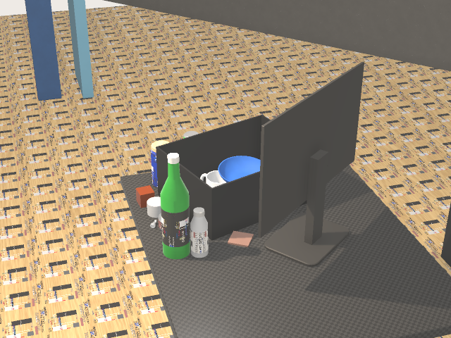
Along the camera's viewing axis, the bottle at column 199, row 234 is 1.98 metres out.
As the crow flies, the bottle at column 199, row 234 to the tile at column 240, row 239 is 0.16 metres.
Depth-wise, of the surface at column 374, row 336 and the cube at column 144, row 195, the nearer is the surface at column 374, row 336.
